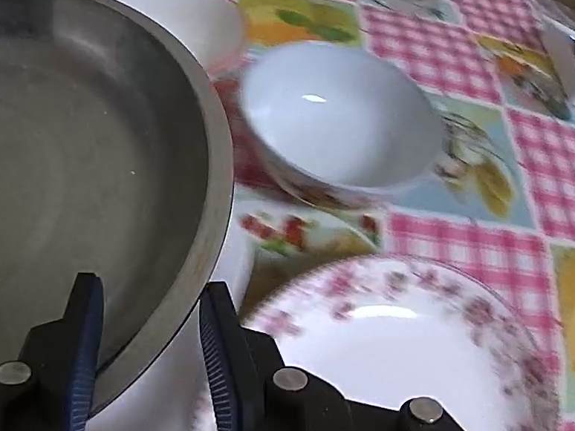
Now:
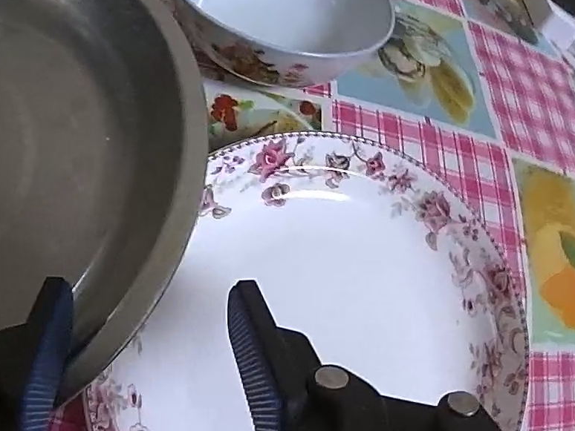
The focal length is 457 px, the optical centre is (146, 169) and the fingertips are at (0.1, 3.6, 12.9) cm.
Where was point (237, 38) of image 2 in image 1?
[310, 179]
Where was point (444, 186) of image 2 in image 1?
[487, 290]
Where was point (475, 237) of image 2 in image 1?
[513, 332]
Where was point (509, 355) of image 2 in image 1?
out of view
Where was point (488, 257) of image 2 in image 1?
[524, 349]
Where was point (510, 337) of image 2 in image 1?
[543, 416]
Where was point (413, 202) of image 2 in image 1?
[460, 306]
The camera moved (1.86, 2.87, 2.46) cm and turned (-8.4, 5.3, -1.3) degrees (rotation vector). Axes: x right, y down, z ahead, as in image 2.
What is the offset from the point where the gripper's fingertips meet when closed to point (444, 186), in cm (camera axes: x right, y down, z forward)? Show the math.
Match in image 1: (487, 290)
Lens distortion: too large to triangulate
Depth ≈ 16.7 cm
Right of the camera ≈ 12.9 cm
Down from the camera ≈ 0.7 cm
Offset = (right, down, depth) − fingertips = (12.9, 0.7, 16.7) − (0.1, 3.6, 12.9) = (12.8, -2.9, 3.8) cm
If I closed now, would that point be between the fingertips? no
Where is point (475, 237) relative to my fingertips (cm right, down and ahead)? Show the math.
Match in image 1: (513, 332)
Lens distortion: too large to triangulate
Depth ≈ 15.8 cm
Right of the camera ≈ 14.2 cm
Down from the camera ≈ 2.9 cm
Offset = (right, down, depth) − fingertips = (14.2, 2.9, 15.8) − (0.1, 3.6, 12.9) = (14.1, -0.7, 2.9) cm
If I closed now, would that point be between the fingertips? no
